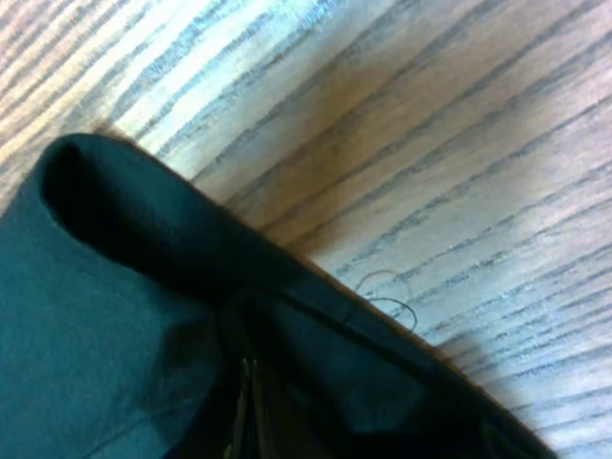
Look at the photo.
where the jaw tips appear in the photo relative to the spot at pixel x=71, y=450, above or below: above
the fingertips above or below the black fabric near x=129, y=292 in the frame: below
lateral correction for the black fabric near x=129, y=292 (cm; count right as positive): -3.4
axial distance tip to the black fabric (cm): 2.9
